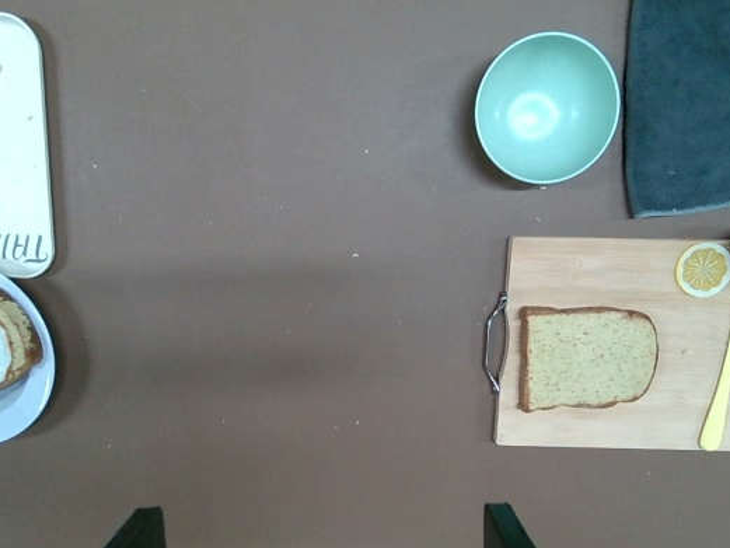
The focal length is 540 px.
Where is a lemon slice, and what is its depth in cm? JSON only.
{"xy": [705, 264], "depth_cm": 56.6}
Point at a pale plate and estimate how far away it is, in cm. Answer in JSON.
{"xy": [11, 411], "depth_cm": 60.5}
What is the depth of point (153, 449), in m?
0.643
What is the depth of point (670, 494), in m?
0.638
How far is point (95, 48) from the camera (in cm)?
54.5
